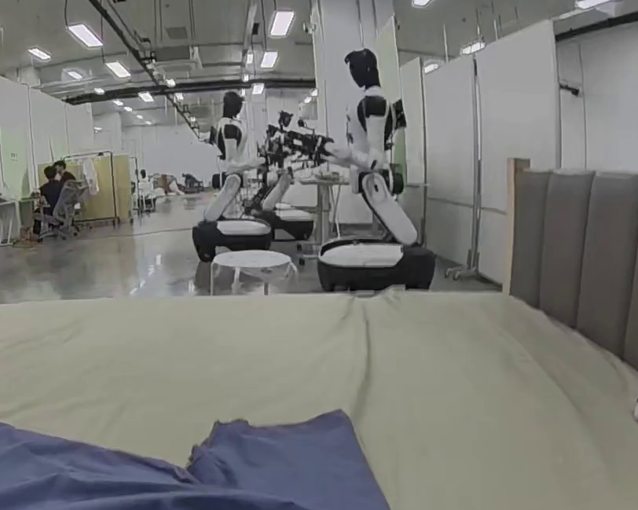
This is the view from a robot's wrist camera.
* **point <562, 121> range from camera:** 2.437 m
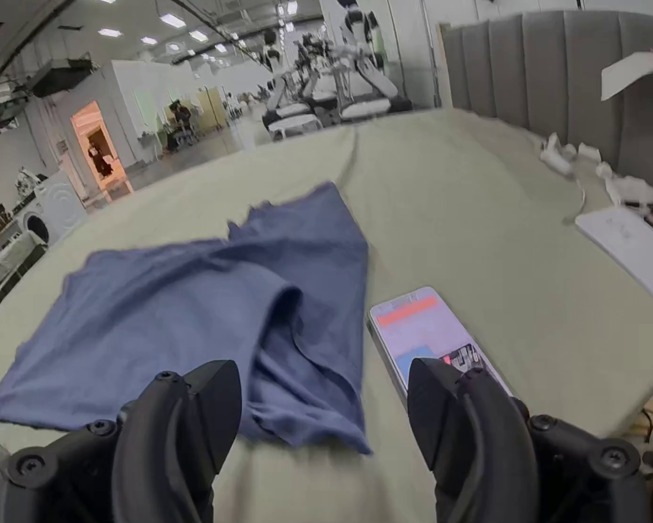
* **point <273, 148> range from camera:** 0.924 m
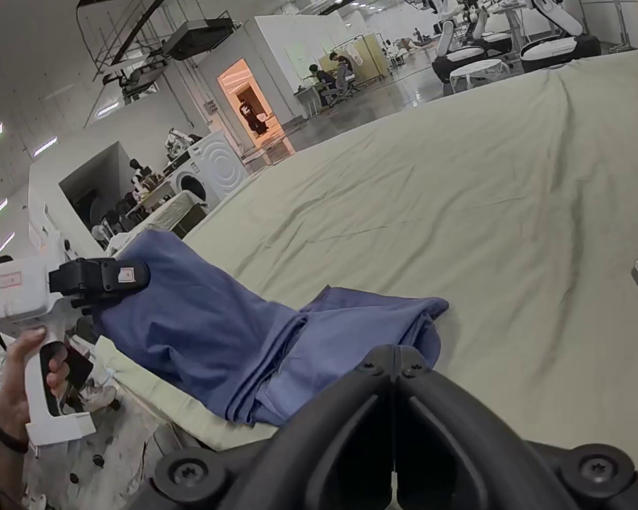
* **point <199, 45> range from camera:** 5.788 m
